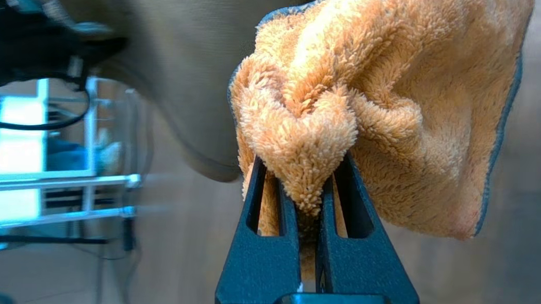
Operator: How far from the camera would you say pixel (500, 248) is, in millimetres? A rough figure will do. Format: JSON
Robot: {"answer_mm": 244}
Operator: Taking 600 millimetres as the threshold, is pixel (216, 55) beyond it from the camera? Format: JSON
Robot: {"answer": false}
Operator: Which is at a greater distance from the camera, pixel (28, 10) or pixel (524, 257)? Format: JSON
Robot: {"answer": "pixel (28, 10)"}
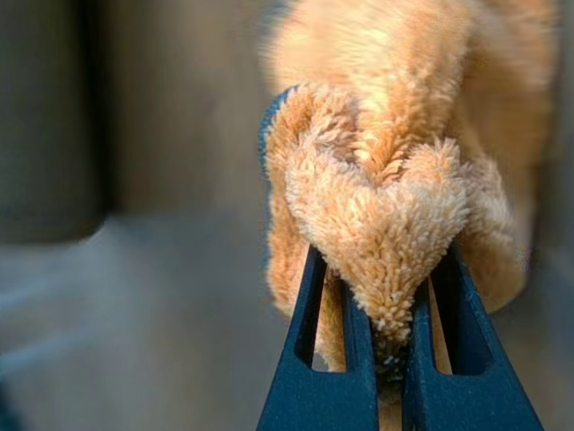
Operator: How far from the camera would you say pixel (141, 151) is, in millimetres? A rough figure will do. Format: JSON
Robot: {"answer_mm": 343}
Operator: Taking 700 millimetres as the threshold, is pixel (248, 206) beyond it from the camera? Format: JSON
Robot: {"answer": false}
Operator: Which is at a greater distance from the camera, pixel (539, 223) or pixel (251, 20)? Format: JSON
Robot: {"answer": "pixel (251, 20)"}
